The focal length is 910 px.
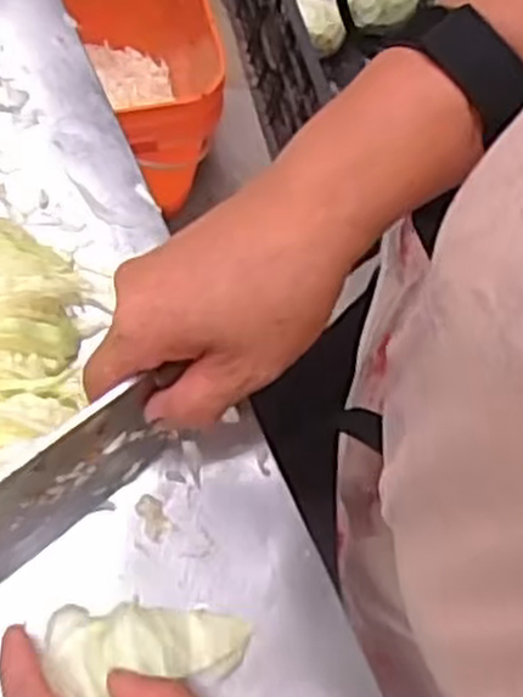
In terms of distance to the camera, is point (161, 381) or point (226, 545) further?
point (226, 545)

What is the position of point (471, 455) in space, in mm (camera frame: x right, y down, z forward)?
(59, 29, 285)

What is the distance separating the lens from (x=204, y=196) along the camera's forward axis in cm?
134.2

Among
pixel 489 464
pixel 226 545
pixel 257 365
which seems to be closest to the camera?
pixel 489 464

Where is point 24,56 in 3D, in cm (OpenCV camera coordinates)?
(-13.7, -16.9, 50.2)

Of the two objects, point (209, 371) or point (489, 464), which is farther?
point (209, 371)

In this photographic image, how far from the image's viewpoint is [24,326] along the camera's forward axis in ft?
1.39

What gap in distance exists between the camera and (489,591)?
0.978 feet

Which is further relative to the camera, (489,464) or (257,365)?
(257,365)

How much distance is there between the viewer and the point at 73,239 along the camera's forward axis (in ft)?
1.56

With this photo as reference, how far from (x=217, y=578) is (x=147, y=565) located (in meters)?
0.03

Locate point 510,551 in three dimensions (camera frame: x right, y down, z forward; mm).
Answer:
(67, 54, 282)

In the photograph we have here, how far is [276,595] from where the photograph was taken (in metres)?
0.44

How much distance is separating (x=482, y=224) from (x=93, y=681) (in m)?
0.25

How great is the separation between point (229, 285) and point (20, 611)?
0.613ft

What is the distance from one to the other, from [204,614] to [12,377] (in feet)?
0.44

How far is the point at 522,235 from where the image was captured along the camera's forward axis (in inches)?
9.74

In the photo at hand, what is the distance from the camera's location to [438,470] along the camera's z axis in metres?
0.31

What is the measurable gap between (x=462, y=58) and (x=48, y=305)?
223 mm

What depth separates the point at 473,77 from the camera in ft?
1.10

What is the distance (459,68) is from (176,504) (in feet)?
0.77

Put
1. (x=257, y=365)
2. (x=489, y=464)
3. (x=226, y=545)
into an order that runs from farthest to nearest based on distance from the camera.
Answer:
(x=226, y=545), (x=257, y=365), (x=489, y=464)

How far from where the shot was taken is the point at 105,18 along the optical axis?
1.20 meters
